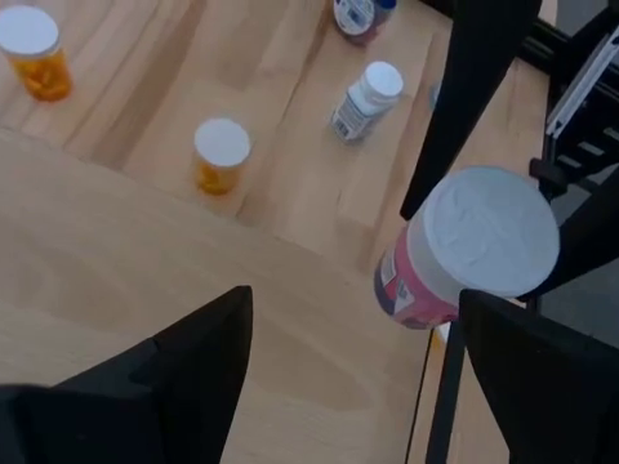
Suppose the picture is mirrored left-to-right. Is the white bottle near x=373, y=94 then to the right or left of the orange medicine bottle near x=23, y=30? left
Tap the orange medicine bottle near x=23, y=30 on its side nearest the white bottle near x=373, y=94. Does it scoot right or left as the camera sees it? left
